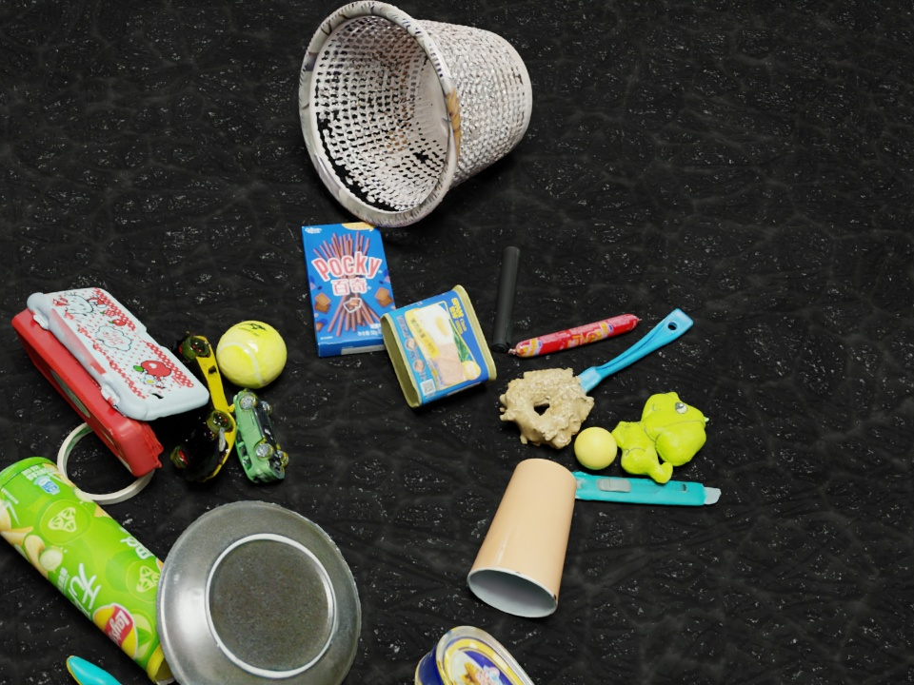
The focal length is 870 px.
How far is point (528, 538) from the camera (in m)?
0.729
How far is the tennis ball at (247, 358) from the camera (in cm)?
84.2
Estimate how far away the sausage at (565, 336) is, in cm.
92.0
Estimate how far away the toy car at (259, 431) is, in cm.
80.7
